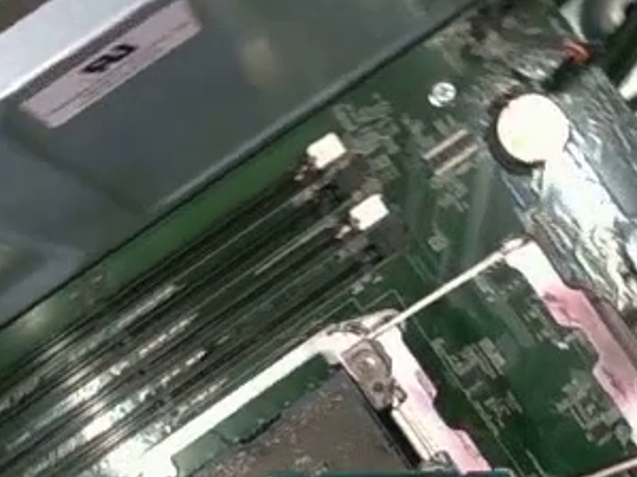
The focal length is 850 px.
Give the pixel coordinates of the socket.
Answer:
(288, 458)

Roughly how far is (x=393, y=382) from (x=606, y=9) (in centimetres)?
13.8

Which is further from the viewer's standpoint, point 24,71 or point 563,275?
point 563,275

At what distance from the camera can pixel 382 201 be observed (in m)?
0.248

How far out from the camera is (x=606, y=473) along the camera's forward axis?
238 millimetres

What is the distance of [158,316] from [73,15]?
0.494 feet

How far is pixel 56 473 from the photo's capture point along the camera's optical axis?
0.789ft

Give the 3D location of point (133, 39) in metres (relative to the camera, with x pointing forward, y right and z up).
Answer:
(0.135, -0.029, 0.031)

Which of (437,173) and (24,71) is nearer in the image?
(24,71)

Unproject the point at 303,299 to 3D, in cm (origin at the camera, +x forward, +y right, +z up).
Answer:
(24.3, -0.4, -1.8)

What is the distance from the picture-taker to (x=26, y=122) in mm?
138

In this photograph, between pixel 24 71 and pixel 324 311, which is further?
pixel 324 311

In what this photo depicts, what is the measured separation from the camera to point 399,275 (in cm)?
24.7

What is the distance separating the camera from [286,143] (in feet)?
0.820

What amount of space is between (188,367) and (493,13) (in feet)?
0.453

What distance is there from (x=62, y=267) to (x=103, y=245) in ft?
0.043

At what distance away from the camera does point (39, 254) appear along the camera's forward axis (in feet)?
0.686

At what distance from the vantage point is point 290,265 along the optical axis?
243mm
